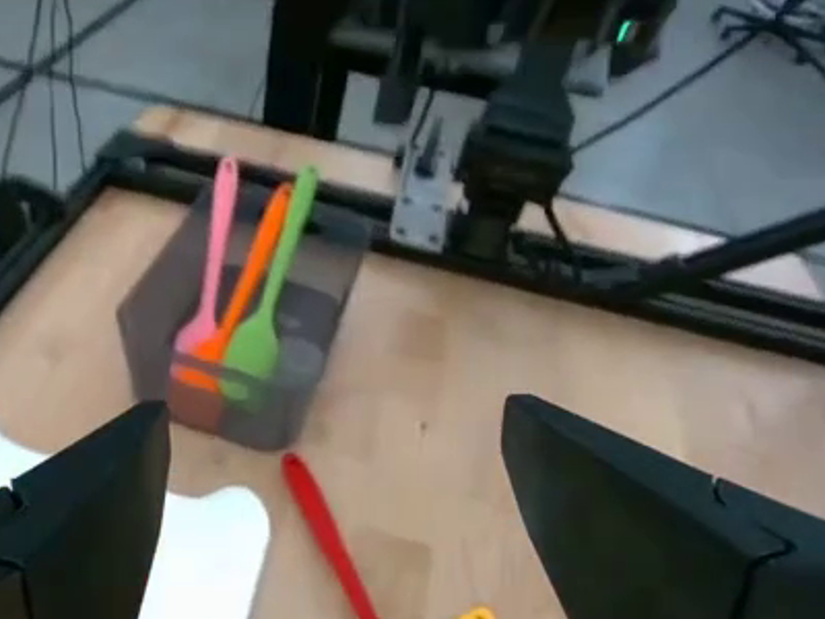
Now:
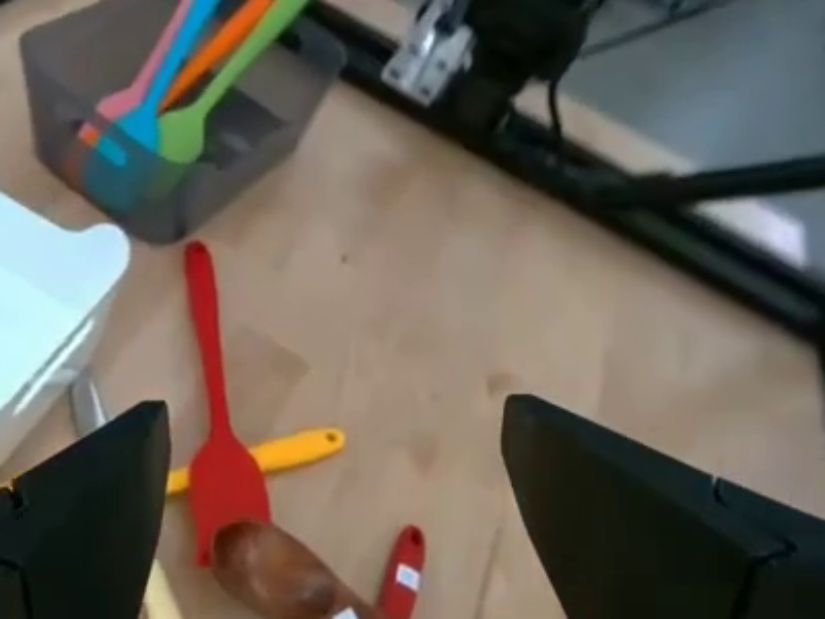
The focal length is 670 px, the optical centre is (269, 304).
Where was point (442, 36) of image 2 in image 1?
[424, 179]
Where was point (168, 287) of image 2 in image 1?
[280, 509]
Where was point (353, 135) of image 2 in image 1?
[384, 297]
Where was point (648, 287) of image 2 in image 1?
[695, 364]
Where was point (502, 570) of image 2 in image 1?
out of view
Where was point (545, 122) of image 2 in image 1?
[549, 236]
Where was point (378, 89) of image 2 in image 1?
[395, 250]
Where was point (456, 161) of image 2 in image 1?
[482, 295]
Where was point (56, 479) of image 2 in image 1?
on the gripper
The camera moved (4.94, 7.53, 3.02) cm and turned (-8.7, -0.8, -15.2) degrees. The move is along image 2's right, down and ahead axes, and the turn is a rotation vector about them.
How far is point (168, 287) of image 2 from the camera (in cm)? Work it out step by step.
Match in image 1: (280, 509)
Lens distortion: small
Corrected for the turn = (280, 509) rotated by (8.7, 0.8, 15.2) degrees = (250, 400)
Shift in y = 400 - 287 = 113 px
Pixels from centre = 400 - 304 = 96 px
Depth = (focal length · move down - pixels from centre · move ahead) / shift = (670 · 7.53 - 96 · 3.02) / 113 = (5045.1 - 289.92) / 113 = 4755.18 / 113 = 42.1 cm
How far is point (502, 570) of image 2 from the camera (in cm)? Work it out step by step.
Match in image 1: out of view, so can't triangulate
Depth by eye ≈ 36.5 cm
